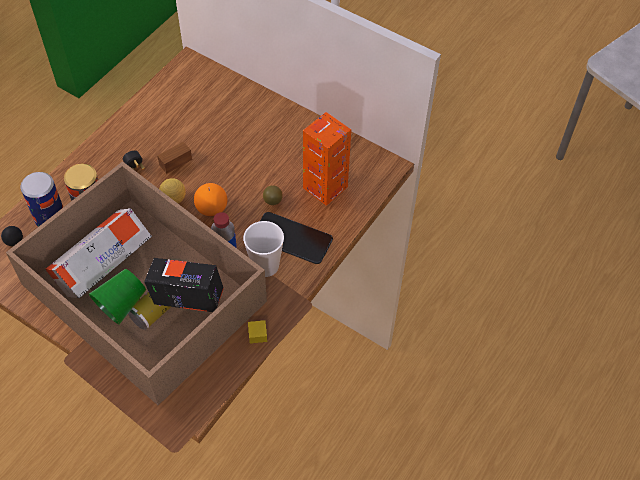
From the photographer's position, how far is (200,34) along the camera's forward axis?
2.15 m

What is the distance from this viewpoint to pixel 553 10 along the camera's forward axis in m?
3.64

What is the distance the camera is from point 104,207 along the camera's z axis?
6.217ft

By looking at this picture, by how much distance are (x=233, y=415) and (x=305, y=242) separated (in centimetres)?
93.4

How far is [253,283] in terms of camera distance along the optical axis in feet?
5.64

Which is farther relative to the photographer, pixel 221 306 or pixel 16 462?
pixel 16 462

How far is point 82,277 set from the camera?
5.794ft

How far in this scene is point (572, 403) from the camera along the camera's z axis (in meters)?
2.68

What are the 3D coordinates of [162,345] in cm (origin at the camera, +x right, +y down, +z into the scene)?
(-30.7, 20.6, 176.3)

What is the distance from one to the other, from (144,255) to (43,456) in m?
1.00

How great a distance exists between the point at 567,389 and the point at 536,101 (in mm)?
1162

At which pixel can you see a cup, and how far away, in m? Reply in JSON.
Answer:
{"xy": [118, 295], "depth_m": 1.703}

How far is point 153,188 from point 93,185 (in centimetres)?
12.2

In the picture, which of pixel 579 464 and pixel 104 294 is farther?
pixel 579 464

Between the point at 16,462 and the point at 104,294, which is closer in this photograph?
the point at 104,294

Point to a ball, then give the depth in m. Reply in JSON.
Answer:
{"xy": [11, 235], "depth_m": 1.859}

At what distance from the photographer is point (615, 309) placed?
112.81 inches

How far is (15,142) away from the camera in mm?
3213

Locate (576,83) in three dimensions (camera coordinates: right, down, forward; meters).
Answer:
(0.968, -0.590, 3.412)
